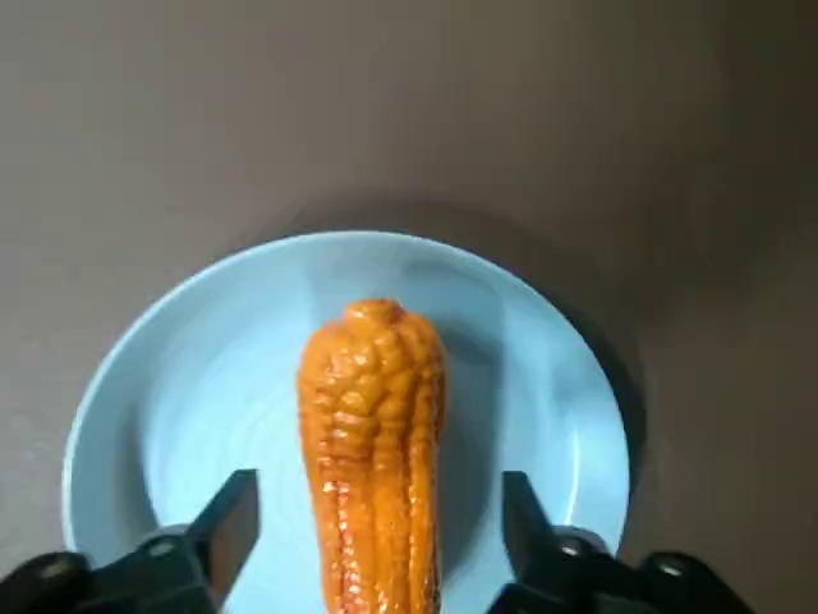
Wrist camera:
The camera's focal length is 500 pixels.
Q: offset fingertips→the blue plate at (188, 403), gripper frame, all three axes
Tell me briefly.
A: 2.7 inches left, 0.8 inches up and 0.6 inches forward, gripper frame.
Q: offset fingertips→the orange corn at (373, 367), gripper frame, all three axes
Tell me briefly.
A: 0.0 inches left, 1.7 inches up and 0.9 inches back, gripper frame.
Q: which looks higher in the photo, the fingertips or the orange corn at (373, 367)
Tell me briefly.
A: The orange corn at (373, 367) is higher in the photo.
